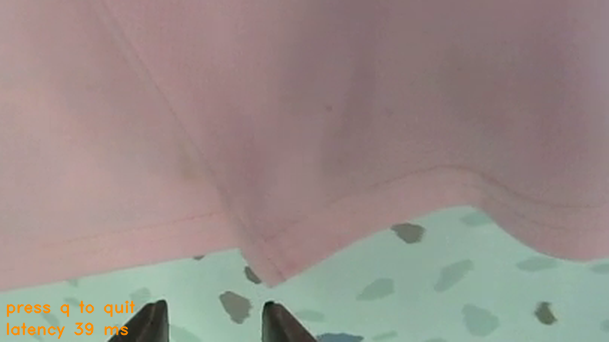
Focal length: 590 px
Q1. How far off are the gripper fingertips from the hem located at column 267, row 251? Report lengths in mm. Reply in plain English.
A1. 62 mm, roughly.

